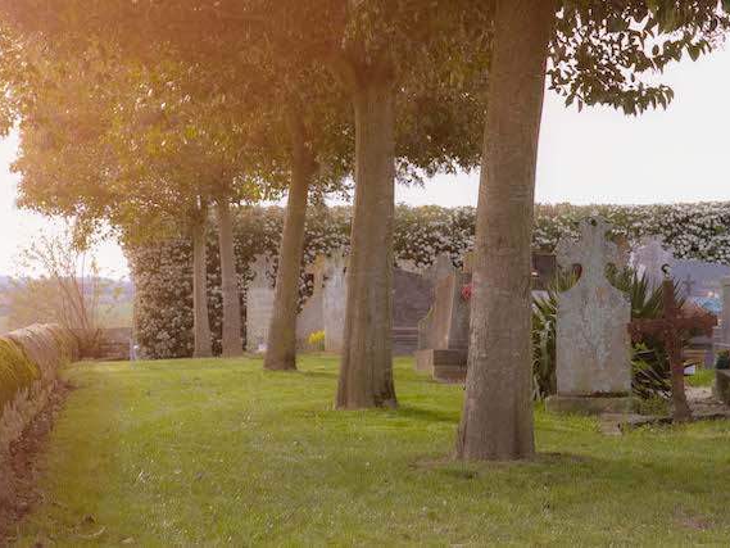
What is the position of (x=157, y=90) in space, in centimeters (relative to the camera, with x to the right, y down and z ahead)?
(-266, -235, 1452)

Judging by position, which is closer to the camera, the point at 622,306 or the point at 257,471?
the point at 257,471

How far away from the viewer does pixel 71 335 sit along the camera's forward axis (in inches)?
1083

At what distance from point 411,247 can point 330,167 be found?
9.51m

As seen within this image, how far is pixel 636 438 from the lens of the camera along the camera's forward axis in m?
11.7

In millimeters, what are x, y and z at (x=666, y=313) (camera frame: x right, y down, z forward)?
(3510, 463, 13209)

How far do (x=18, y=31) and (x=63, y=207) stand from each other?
54.7 ft

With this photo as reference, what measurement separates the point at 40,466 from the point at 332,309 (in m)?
17.3

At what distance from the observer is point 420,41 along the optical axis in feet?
42.4

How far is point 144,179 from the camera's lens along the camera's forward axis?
2560 centimetres

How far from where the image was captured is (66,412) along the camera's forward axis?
14.3 metres

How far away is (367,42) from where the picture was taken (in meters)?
11.7

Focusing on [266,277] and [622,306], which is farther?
[266,277]

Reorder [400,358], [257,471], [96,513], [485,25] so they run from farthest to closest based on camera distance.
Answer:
[400,358]
[485,25]
[257,471]
[96,513]

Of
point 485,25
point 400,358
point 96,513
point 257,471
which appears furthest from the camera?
point 400,358

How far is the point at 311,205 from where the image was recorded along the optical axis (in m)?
30.8

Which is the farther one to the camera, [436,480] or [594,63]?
[594,63]

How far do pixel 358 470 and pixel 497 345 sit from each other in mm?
1545

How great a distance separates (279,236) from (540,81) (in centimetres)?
2213

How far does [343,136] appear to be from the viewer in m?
19.8

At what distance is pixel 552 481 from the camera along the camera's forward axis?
8.66 metres

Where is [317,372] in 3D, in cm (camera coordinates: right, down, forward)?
(-85, 176, 2020)

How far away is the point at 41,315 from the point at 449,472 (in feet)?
78.5
